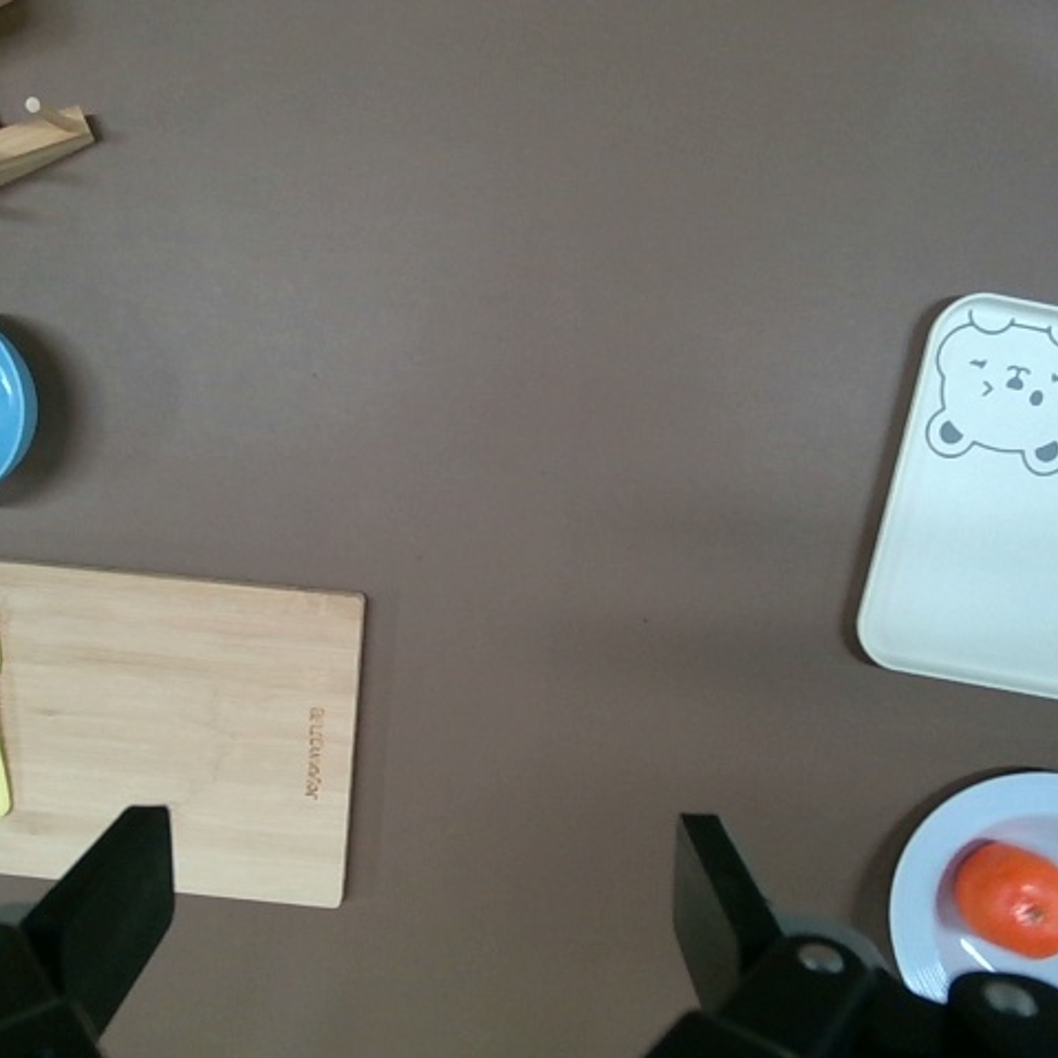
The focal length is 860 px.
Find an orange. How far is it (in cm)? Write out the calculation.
Location: (1017, 898)
Opposite edges: (1001, 944), (1037, 854)
Size in the image = √((1037 - 1001)² + (944 - 854)²) = 97 px
Actual size ≈ 6.9 cm
Depth = focal length · actual size / size in the image = 860 · 6.9 / 97 = 61.2 cm
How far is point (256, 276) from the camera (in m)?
0.58
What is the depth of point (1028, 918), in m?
0.60
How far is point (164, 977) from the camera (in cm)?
65.7
